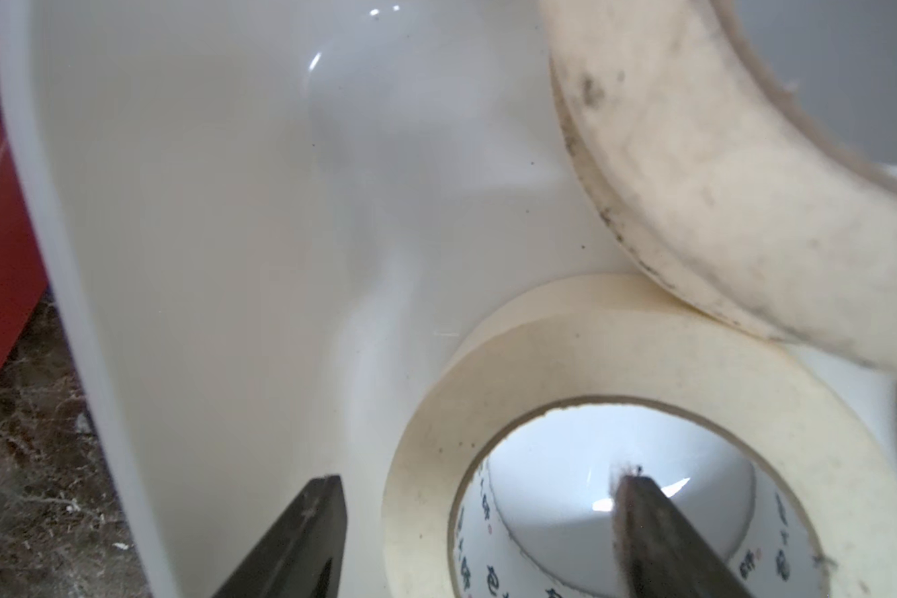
The Euclidean distance from the gripper fingertips to the tape roll at (593,339) is 40 mm.
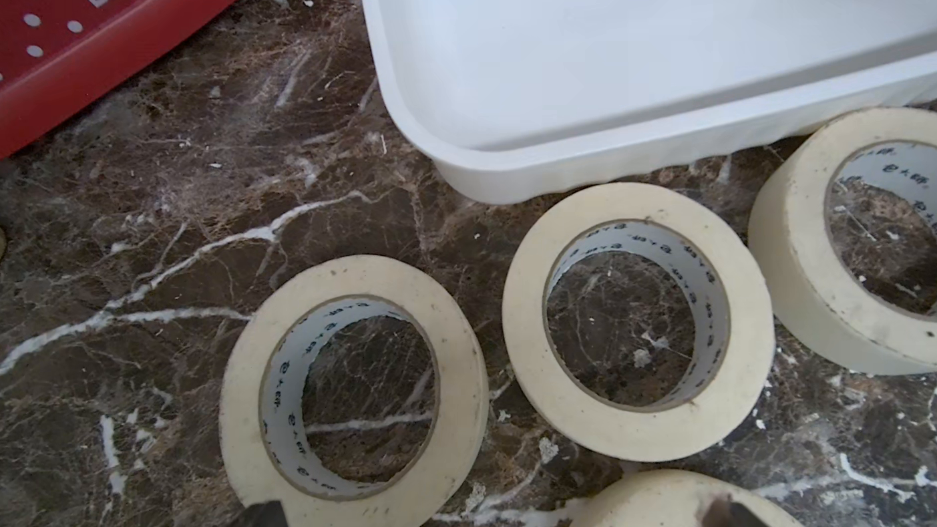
The Euclidean distance from the gripper fingertips to the roll at (346,516) is 112 mm.
